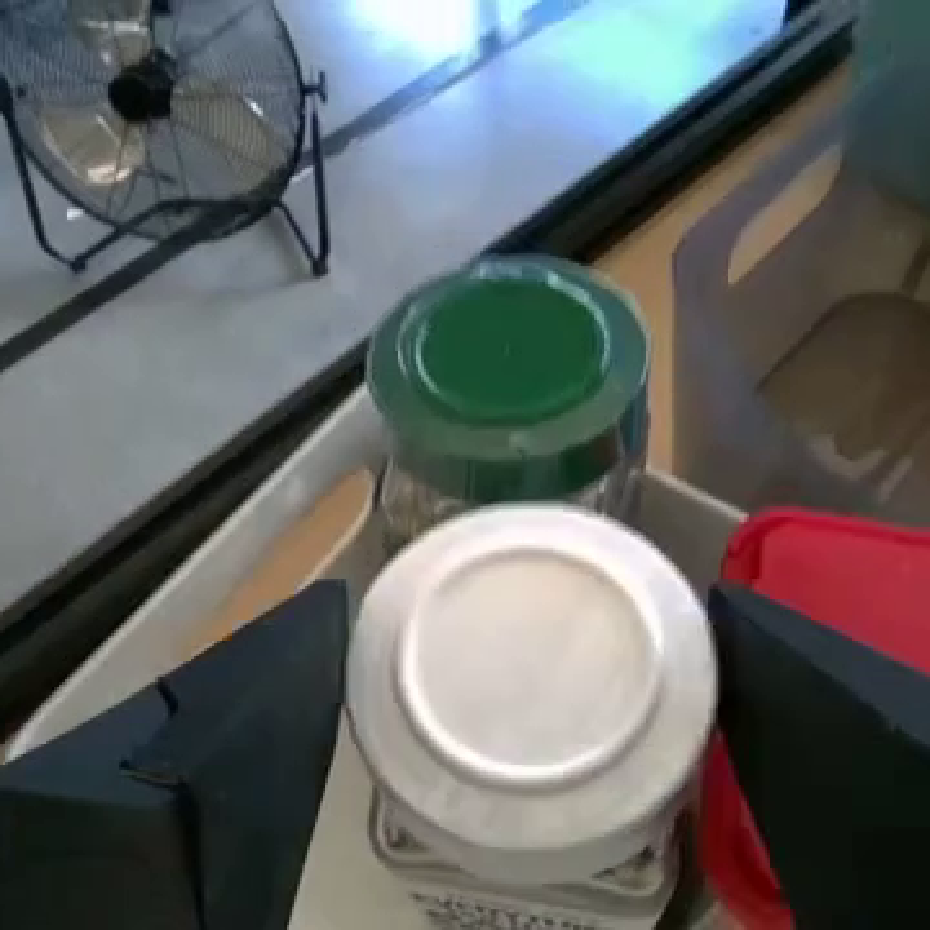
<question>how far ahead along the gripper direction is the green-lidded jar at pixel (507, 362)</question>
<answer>3.1 centimetres</answer>
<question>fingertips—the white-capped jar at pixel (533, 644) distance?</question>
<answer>1.4 centimetres</answer>
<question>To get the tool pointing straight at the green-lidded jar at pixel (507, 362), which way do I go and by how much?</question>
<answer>0.1 centimetres to the left, 2.7 centimetres up</answer>
